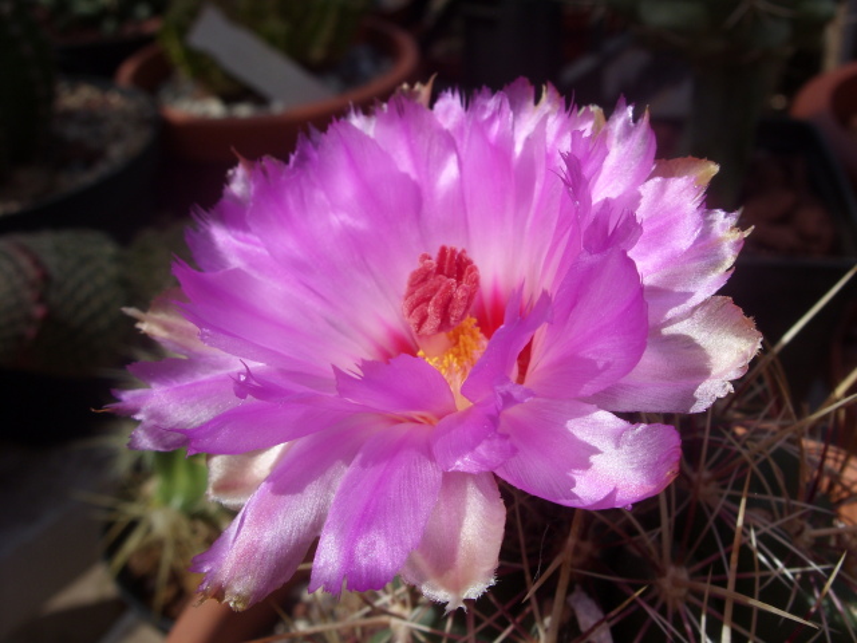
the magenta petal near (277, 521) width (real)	0.3 in.
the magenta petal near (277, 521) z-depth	5.9 in.
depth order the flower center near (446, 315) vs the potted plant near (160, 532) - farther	The potted plant.
